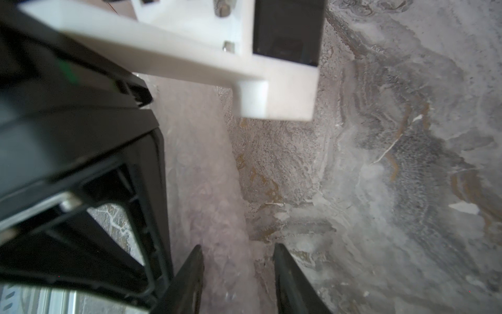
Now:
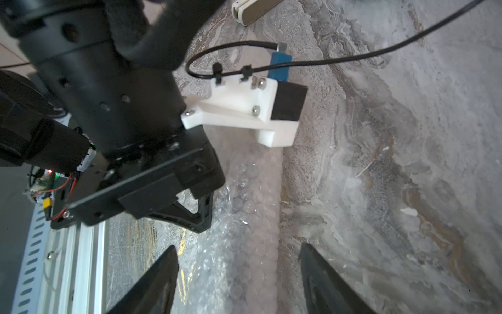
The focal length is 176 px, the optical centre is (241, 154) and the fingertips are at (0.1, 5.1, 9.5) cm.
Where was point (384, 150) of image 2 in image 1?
[415, 121]
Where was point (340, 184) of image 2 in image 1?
[352, 175]
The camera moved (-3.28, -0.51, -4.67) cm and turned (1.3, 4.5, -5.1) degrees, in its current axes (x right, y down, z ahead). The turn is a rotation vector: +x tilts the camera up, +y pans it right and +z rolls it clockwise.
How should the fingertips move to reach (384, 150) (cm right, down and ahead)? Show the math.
Same point in image 1: (415, 121)
Lens distortion: small
With the camera's turn undone = (415, 121) rotated by (-1.3, -4.5, 5.1) degrees = (391, 141)
Disparity in y = 141 - 150 = -9 px, too small to triangulate
Depth by eye ≈ 19.0 cm
Right of the camera = (x - centre x) * depth / focal length = (384 - 241) * 19.0 / 176 = 15.4 cm
Down from the camera = (y - centre y) * depth / focal length = (150 - 154) * 19.0 / 176 = -0.4 cm
Offset = (right, down, depth) - fingertips = (15.4, -0.4, 19.0) - (0.1, 5.1, 9.5) = (15.3, -5.5, 9.5) cm
Is that point where the fingertips would close? no
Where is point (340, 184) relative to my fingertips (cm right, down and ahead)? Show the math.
Same point in image 1: (352, 175)
Lens distortion: small
With the camera's turn undone = (352, 175) rotated by (-1.3, -4.5, 5.1) degrees = (332, 187)
Disparity in x = 332 - 340 = -8 px, too small to triangulate
Depth by eye ≈ 18.8 cm
Right of the camera ≈ 10.6 cm
Down from the camera ≈ 3.0 cm
Offset = (right, down, depth) - fingertips = (10.6, 3.0, 18.8) - (0.1, 5.1, 9.5) = (10.5, -2.1, 9.3) cm
Is that point where the fingertips would close? no
